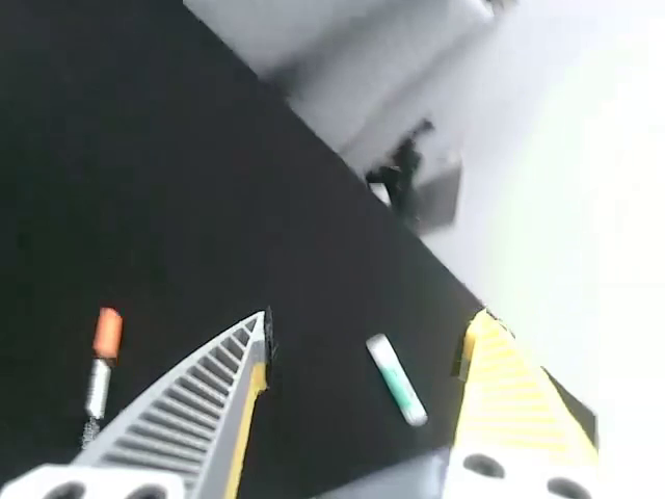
Q1. Which sits in front relative to the camera, the surface at (540, 483) or the surface at (322, 294)?
A1. The surface at (540, 483).

Q2. Which sits in front relative to the camera, the surface at (87, 335) or the surface at (319, 237)?
A2. The surface at (87, 335).

Q3. Which sits in front relative to the camera, the surface at (86, 253) or the surface at (250, 233)?
A3. The surface at (86, 253).

